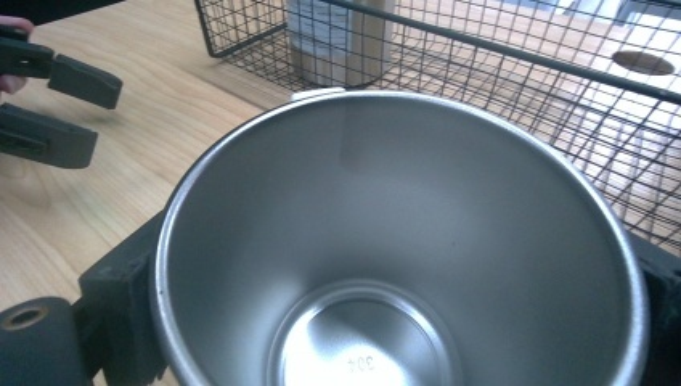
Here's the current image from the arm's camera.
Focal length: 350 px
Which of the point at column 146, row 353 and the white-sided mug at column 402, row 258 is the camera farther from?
The white-sided mug at column 402, row 258 lies farther out.

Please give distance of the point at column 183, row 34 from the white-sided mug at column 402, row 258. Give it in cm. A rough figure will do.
The distance is about 37 centimeters.

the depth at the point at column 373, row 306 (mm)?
That's 120 millimeters.

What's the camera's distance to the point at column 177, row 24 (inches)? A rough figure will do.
15 inches or so.

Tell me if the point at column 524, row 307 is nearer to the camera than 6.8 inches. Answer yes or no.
Yes.

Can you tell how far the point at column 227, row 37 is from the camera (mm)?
It's roughly 365 millimeters from the lens.

